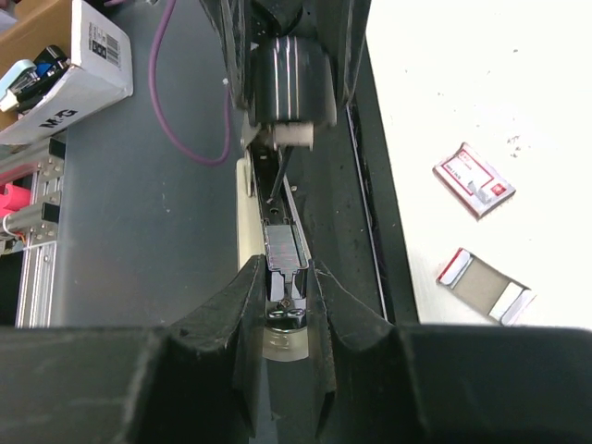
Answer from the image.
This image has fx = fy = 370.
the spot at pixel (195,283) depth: 46.2 centimeters
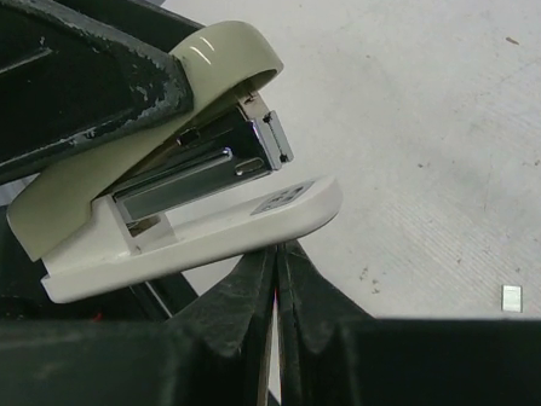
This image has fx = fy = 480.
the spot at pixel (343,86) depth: 44.2 centimeters
